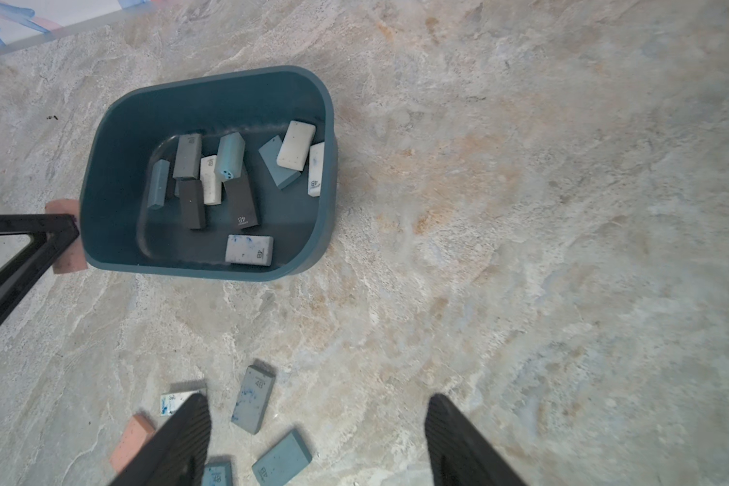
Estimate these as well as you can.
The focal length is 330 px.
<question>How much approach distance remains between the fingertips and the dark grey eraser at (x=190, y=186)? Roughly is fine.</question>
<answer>roughly 9 inches</answer>
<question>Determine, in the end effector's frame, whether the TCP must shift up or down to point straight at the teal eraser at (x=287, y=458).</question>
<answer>down</answer>
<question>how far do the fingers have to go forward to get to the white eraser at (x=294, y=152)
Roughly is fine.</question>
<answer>roughly 9 inches</answer>
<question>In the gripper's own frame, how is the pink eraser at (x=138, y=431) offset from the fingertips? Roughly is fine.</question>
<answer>left 7 inches, down 8 inches, forward 5 inches</answer>
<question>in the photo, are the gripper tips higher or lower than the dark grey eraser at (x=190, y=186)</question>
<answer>lower</answer>
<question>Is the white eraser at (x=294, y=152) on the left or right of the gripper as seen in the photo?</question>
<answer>left</answer>
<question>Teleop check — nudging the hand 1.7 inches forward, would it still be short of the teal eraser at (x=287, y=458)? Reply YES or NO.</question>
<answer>YES</answer>
